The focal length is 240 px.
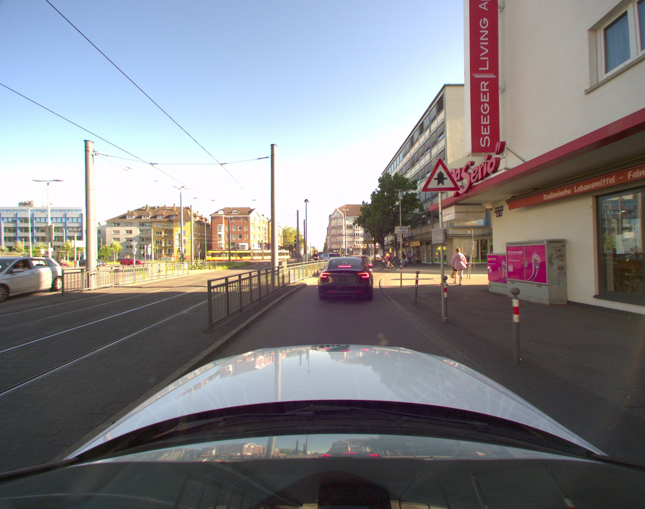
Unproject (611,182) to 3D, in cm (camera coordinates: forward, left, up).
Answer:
(503, -593, 145)

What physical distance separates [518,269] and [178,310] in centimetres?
982

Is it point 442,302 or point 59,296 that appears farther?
point 59,296

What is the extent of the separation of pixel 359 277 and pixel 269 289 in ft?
10.5

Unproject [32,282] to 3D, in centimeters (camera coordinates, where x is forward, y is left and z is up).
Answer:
(938, 1145, -112)

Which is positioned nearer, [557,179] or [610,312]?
[610,312]

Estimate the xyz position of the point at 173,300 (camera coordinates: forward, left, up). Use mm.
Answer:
(7707, 4914, -1503)

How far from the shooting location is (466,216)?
923 centimetres

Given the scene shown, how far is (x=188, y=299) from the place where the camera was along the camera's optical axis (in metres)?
7.79

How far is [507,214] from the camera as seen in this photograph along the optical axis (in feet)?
27.5

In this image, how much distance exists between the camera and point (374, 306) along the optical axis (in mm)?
7139

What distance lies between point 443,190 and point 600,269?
4256 mm

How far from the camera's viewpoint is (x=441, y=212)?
1029 cm

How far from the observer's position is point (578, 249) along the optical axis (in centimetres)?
606

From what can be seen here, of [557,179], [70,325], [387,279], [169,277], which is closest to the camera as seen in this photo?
[70,325]

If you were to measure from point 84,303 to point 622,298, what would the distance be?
553 inches

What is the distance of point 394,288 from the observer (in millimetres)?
10141

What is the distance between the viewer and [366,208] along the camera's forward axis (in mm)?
38393

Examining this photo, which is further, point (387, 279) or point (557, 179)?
point (387, 279)

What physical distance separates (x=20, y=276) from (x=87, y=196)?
147 inches

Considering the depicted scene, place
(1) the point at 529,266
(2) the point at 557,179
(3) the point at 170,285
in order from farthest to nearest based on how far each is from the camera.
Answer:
(3) the point at 170,285
(1) the point at 529,266
(2) the point at 557,179

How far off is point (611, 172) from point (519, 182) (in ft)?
5.86

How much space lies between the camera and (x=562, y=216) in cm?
645
